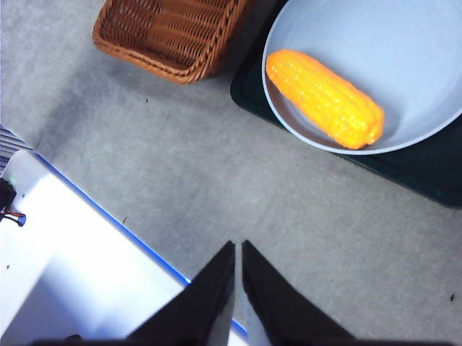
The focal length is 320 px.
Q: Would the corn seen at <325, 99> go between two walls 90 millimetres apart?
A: yes
